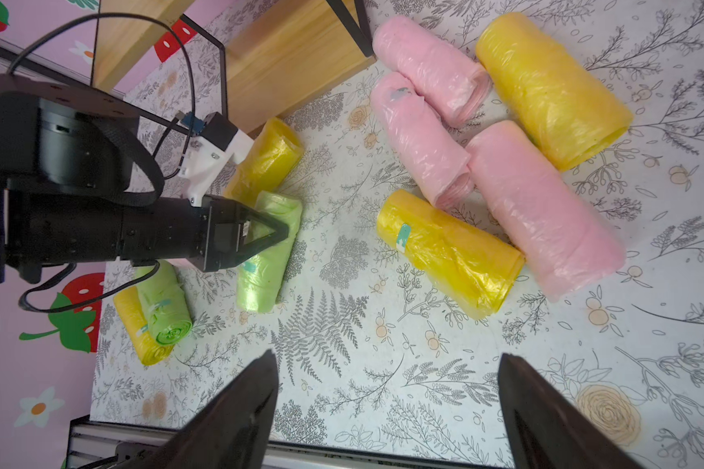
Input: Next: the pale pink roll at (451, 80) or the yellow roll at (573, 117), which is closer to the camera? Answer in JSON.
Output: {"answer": "yellow roll"}
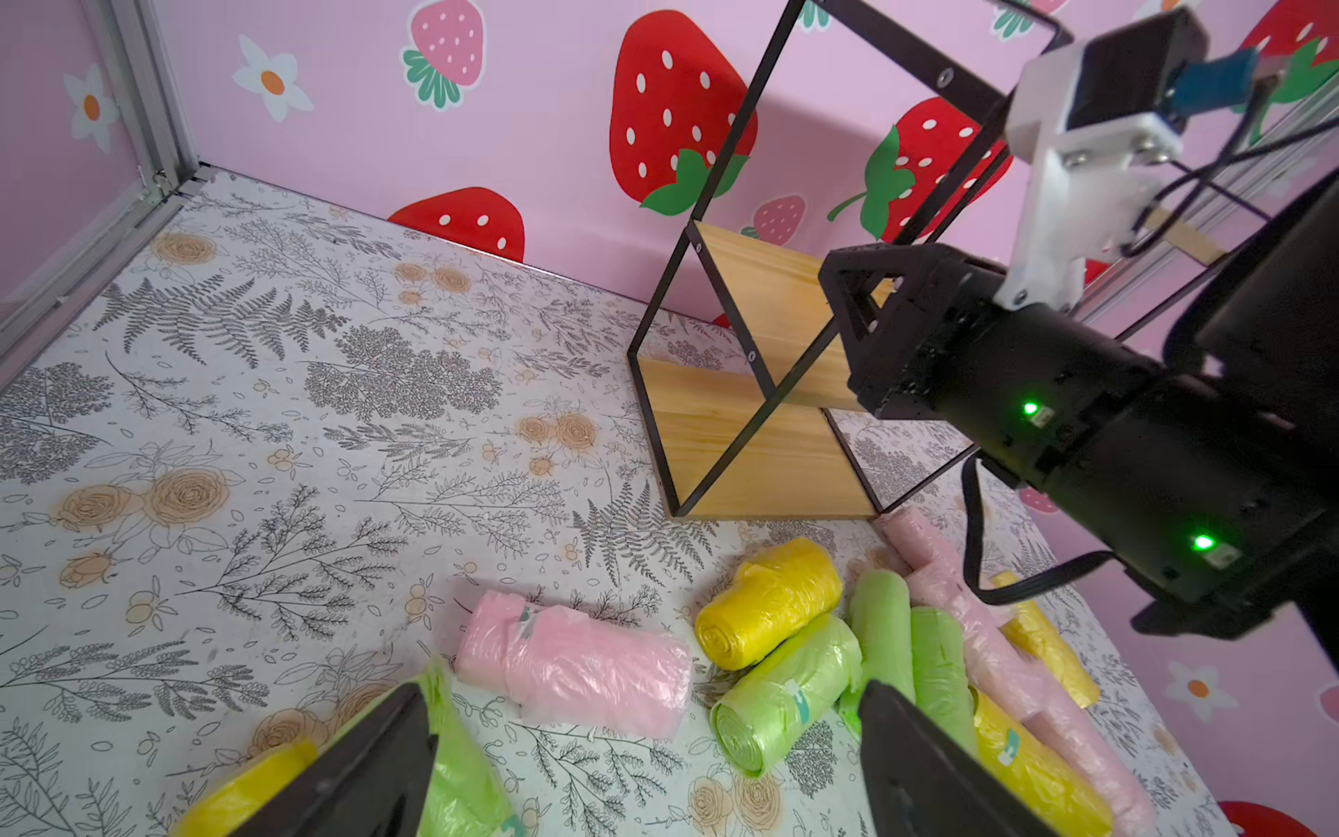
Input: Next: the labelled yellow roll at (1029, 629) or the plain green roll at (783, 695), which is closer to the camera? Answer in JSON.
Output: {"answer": "plain green roll"}
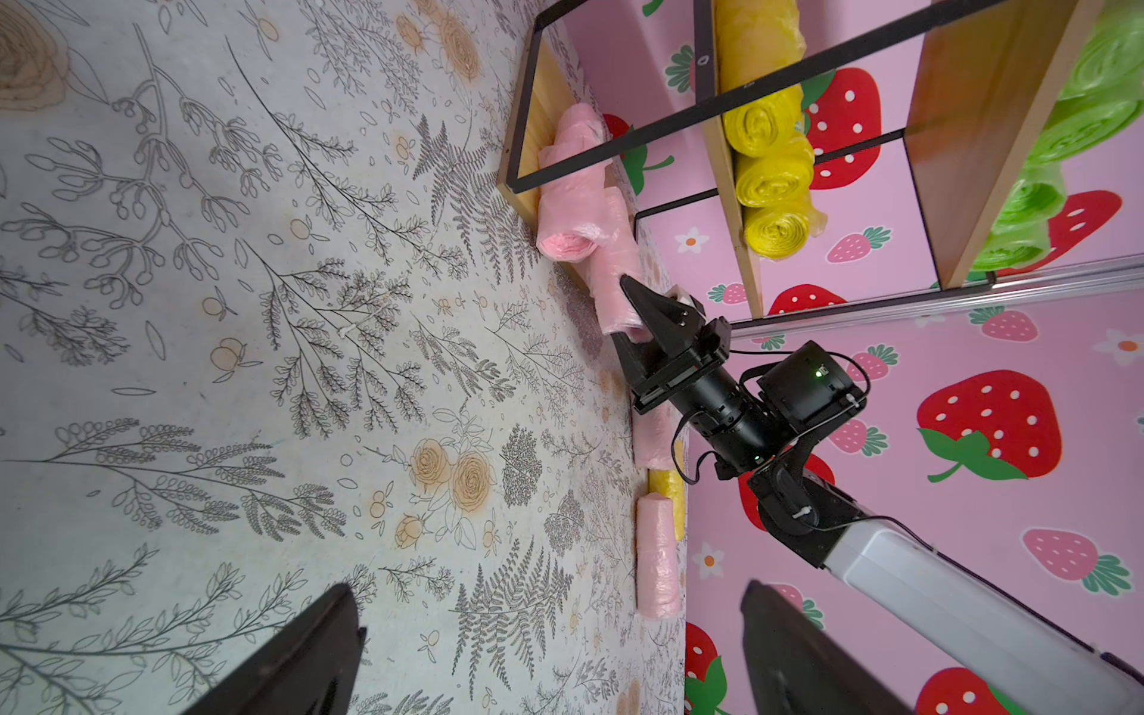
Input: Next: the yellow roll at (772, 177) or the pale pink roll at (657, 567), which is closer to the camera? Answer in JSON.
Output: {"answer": "yellow roll"}
